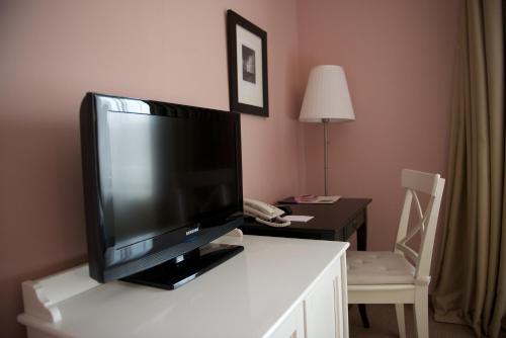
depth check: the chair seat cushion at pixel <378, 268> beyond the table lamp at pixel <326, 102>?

No

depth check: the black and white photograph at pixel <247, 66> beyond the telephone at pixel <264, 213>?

Yes

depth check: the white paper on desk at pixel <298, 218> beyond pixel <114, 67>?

Yes

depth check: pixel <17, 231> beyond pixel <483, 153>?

No

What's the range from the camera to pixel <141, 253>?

Relative to the camera, pixel <141, 253> sits at a depth of 1.17 m.

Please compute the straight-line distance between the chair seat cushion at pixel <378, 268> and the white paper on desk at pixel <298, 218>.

Measured in 3D, the distance from the chair seat cushion at pixel <378, 268> to the white paper on desk at pixel <298, 218> is 0.42 m.

